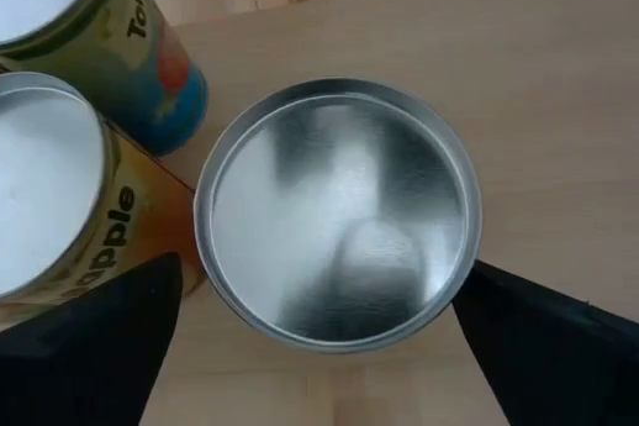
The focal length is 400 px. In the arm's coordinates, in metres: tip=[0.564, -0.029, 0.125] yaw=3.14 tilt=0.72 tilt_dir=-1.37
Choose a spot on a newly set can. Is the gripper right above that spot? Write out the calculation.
Newly set can: at (338, 214)
Spot straight below the gripper: (326, 277)
Gap right in the picture ~ 0.005 m
Gap up in the picture ~ 0.012 m
Picture right, in the arm's axes = (cos(yaw), sin(yaw)) = (cos(3.14), sin(3.14)) = (-1.000, 0.002)
Picture up, in the arm's axes = (-sin(yaw), cos(yaw)) = (-0.002, -1.000)
Move = gap right * picture right + gap up * picture up = 0.005 * (-1.000, 0.002) + 0.012 * (-0.002, -1.000) = (-0.005, -0.012) m
New position = tip + move = (0.564, -0.029) + (-0.005, -0.012) = (0.559, -0.041) m
Length of the move = sqrt((-0.005)**2 + (-0.012)**2) = 0.013 m
Lined up (within 0.02 m)? 0.013 < 0.02, so yes
